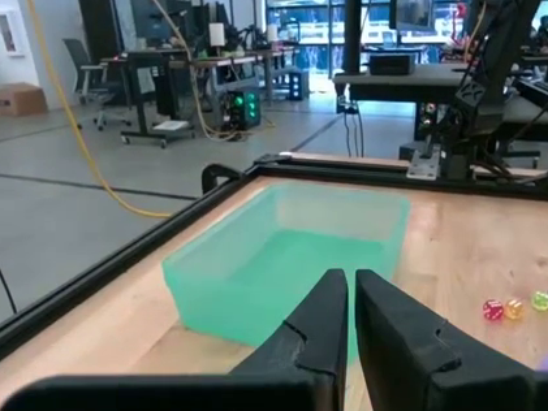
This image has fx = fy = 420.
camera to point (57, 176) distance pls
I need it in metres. 3.648 m
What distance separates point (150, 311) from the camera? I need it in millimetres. 431 mm
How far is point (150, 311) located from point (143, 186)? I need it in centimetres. 298.6 cm
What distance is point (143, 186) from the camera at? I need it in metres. 3.282 m
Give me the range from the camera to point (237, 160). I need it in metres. 3.803 m
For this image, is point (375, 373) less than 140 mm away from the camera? yes
